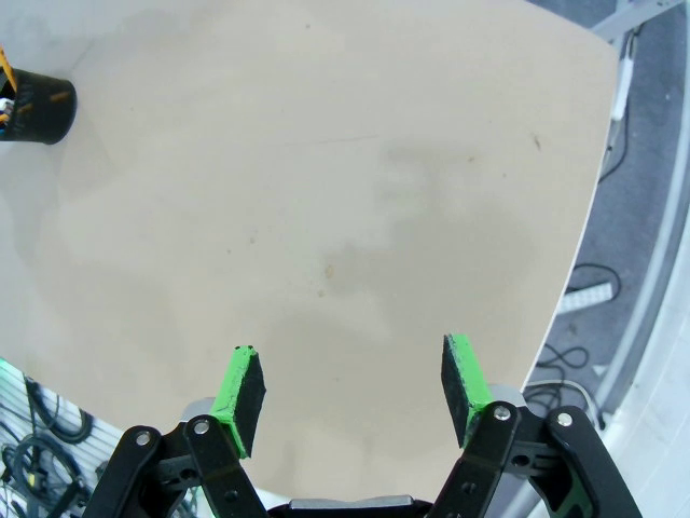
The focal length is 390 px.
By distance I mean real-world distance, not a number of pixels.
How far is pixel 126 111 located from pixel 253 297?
23.7 centimetres

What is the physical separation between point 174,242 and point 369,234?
0.191m

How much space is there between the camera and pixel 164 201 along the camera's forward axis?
0.354 metres

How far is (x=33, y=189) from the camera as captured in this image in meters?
0.364

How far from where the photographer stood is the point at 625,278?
1.211 metres

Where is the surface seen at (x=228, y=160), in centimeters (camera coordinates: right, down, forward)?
(-10.9, -9.8, 34.1)

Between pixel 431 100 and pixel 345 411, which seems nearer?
pixel 431 100

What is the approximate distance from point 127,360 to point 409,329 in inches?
12.43

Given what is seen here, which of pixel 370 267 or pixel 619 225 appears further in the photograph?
pixel 619 225

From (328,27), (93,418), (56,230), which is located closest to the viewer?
(328,27)

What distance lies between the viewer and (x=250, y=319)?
1.211 feet

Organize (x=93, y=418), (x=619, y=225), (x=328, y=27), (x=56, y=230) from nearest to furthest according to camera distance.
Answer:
(x=328, y=27) < (x=56, y=230) < (x=93, y=418) < (x=619, y=225)

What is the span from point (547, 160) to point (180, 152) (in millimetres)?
346

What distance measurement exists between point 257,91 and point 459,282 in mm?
256

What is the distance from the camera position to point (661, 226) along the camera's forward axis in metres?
1.150

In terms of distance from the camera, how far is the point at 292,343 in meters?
0.371

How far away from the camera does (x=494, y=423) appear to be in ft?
0.291

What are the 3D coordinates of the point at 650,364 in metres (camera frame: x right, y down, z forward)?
(1.189, 0.380, 1.157)

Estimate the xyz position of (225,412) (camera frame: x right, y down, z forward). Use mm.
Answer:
(-34, 41, 102)

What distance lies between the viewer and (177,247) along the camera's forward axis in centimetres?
36.1

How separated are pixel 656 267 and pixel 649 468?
0.767 meters

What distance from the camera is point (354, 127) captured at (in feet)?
1.076

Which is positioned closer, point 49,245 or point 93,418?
point 49,245
